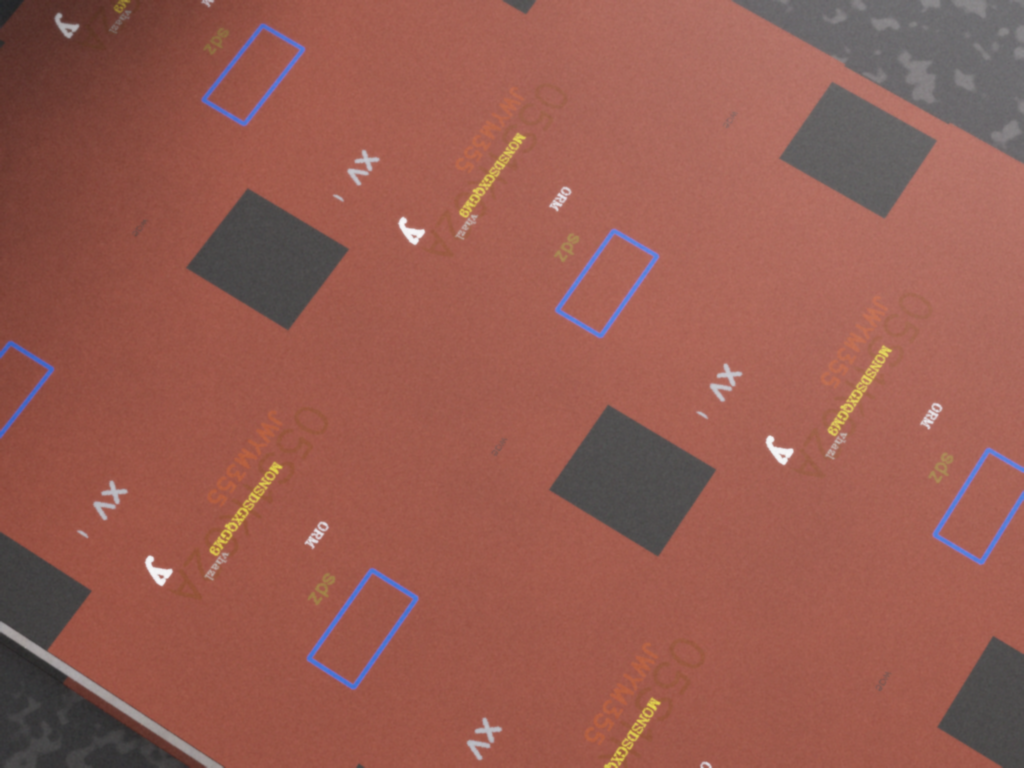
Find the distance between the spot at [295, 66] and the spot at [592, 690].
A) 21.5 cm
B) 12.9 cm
B) 12.9 cm
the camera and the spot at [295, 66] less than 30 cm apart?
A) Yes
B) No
B) No
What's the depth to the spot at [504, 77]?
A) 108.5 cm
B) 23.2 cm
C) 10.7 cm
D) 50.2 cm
D) 50.2 cm
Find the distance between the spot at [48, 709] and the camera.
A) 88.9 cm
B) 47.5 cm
B) 47.5 cm
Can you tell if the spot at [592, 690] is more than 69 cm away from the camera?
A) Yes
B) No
B) No
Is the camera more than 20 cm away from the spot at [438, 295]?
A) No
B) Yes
B) Yes
